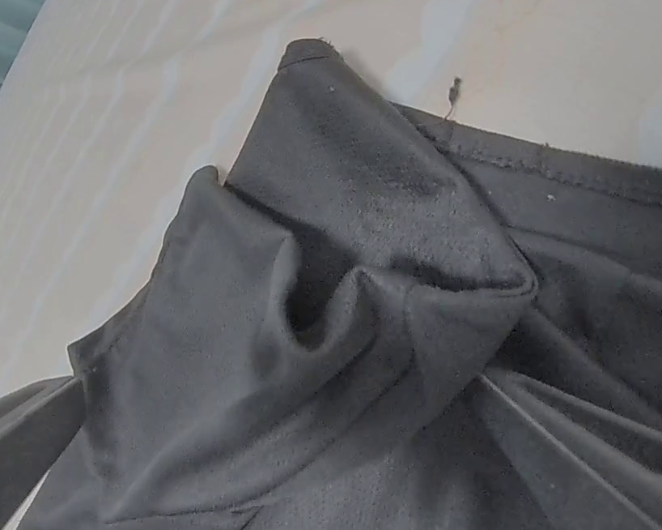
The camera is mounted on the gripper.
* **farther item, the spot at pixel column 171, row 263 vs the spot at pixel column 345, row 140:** the spot at pixel column 171, row 263
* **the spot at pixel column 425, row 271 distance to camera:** 115 mm
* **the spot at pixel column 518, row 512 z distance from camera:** 88 mm
